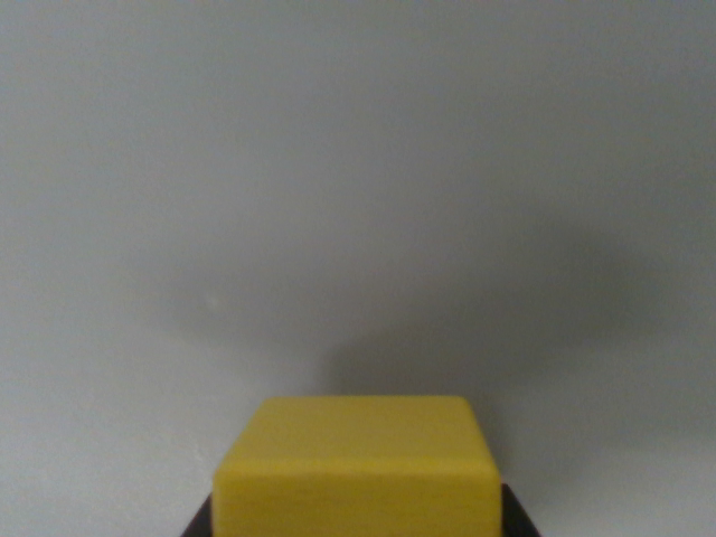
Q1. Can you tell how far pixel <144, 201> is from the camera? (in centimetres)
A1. Approximately 16.7 cm.

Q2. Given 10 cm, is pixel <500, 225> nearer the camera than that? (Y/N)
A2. N.

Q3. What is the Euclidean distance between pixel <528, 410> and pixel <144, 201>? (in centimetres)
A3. Approximately 10.5 cm.

